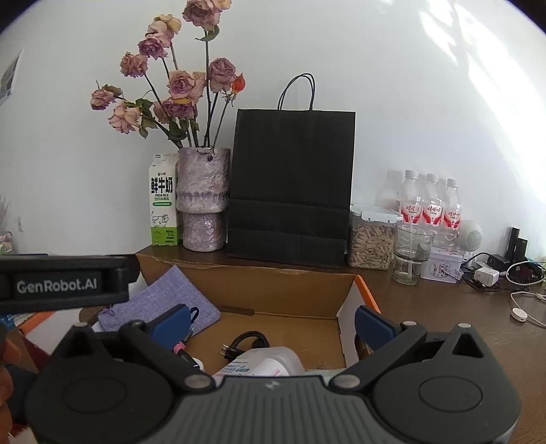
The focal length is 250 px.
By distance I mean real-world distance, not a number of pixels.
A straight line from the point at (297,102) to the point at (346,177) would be 24.3 cm long.
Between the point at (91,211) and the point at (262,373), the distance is 91.5 cm.
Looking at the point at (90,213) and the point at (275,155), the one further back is the point at (90,213).
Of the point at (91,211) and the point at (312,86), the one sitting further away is the point at (91,211).
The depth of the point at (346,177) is 47.3 cm.
